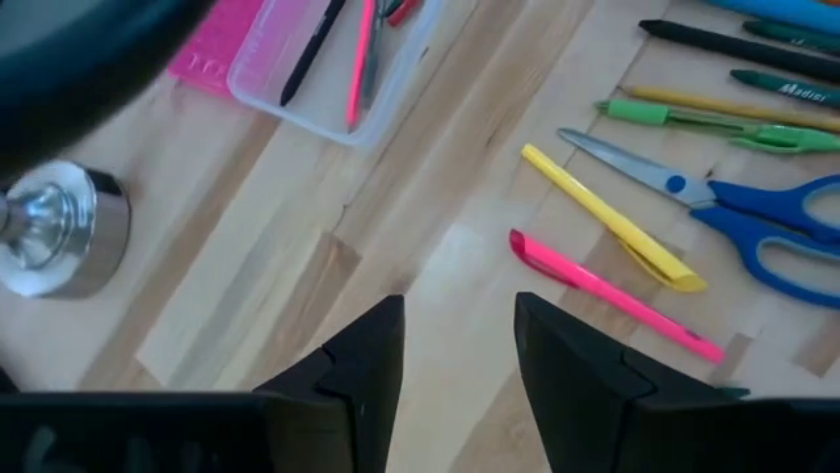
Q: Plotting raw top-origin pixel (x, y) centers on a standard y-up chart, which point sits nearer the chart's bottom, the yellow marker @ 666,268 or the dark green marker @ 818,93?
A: the dark green marker
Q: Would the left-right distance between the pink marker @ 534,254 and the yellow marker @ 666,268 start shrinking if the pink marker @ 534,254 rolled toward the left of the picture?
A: no
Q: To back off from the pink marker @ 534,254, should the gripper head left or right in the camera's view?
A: left
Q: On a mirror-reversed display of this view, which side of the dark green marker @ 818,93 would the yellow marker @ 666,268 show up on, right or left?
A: right
